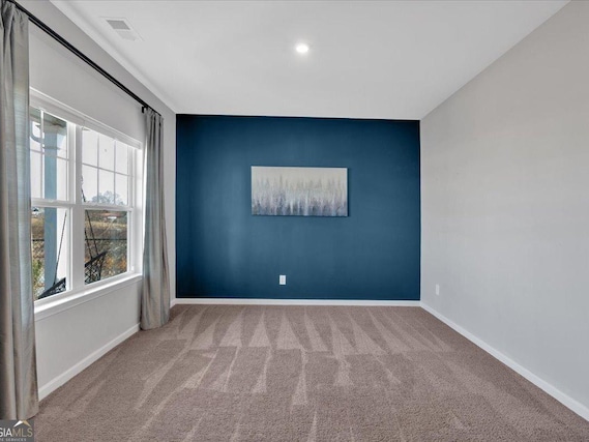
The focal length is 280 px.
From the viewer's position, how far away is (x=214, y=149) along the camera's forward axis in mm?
4166

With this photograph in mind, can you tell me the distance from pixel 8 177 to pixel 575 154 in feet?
11.3

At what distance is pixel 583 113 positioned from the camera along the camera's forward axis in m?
1.81

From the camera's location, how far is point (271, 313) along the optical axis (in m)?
3.78

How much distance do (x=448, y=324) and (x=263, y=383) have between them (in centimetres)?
240

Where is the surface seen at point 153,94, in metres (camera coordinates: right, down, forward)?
(-1.68, -1.51, 3.43)

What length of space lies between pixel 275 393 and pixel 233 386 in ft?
1.10

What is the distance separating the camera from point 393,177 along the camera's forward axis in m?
4.22

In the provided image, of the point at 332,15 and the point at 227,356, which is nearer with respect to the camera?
the point at 332,15

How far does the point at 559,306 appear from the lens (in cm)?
197

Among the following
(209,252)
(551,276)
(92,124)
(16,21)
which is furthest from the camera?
(209,252)

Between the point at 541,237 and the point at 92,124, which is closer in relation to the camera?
the point at 541,237

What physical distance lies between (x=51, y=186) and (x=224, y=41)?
1.77m

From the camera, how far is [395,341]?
2927 mm

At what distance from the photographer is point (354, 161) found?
4.20 metres

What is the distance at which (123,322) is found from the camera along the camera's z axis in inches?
115

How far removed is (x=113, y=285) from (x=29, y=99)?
1.63 metres

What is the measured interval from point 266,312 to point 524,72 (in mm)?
3641

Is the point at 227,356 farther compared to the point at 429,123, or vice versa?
the point at 429,123

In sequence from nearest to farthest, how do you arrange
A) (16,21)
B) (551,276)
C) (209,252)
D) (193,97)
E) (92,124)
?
(16,21) < (551,276) < (92,124) < (193,97) < (209,252)

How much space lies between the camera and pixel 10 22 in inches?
63.6

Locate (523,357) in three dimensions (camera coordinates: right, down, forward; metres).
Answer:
(1.86, 1.11, 2.28)

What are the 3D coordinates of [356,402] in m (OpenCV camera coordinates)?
(0.43, 1.24, 1.94)
